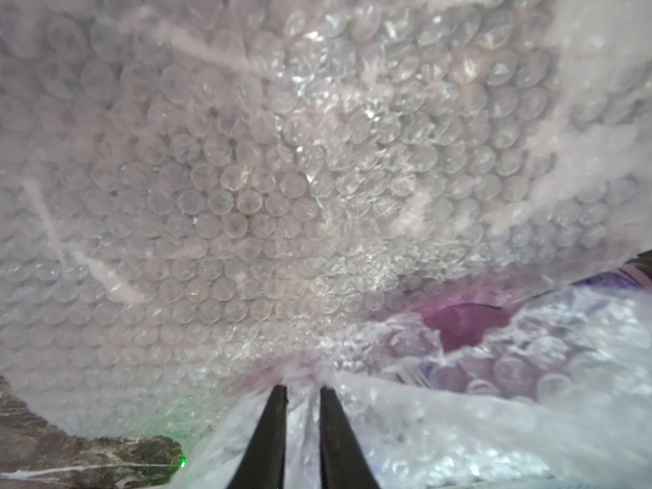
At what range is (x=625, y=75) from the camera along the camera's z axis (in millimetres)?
105

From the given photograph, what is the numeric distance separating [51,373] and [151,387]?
4.9cm

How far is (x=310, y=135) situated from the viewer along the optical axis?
0.318ft

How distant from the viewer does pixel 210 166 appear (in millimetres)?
96

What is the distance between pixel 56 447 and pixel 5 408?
0.146 ft

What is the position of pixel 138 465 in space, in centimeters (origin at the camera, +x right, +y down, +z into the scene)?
(-13.8, 15.2, 18.9)

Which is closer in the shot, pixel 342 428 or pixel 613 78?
pixel 342 428

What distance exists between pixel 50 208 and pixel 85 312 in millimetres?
49

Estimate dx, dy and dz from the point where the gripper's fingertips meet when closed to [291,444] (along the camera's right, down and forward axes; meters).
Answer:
(-0.007, 0.032, 0.024)

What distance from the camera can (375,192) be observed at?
0.112 m

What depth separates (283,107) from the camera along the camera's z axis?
9.1cm

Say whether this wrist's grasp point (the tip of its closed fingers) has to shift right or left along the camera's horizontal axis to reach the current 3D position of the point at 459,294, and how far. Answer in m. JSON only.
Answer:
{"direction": "right", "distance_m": 0.076}

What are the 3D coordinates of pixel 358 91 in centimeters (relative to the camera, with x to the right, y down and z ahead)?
(1.0, -4.8, 9.2)

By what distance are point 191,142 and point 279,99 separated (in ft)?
0.110

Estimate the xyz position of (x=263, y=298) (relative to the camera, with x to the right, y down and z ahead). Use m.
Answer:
(-0.031, 0.024, 0.129)

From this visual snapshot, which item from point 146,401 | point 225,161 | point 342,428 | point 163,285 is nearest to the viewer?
point 342,428

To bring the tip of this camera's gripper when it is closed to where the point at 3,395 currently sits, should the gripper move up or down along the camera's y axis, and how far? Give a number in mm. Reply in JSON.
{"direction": "down", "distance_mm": 28}

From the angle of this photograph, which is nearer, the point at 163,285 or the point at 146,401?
the point at 163,285

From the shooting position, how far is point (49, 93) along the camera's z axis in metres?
0.077

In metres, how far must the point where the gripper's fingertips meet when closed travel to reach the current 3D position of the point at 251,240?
0.060

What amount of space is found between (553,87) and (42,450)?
1.076ft

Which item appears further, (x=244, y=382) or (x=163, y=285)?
(x=244, y=382)

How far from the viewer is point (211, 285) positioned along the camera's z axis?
0.121 m

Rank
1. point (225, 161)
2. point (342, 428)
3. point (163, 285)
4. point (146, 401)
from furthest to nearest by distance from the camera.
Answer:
point (146, 401) → point (163, 285) → point (225, 161) → point (342, 428)

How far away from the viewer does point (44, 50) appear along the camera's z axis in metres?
0.072

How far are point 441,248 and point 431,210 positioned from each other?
0.067ft

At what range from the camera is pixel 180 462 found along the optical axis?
19.4cm
